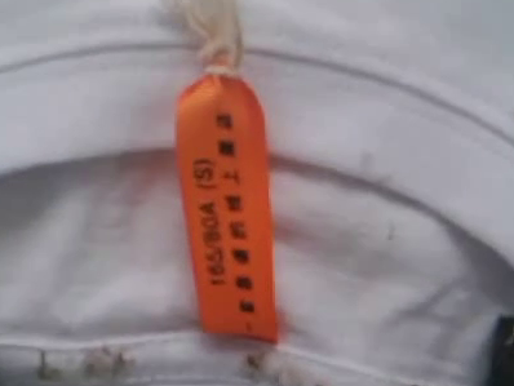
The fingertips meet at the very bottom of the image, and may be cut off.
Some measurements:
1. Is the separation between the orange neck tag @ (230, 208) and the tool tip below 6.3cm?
yes
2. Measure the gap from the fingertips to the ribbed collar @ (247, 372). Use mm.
4
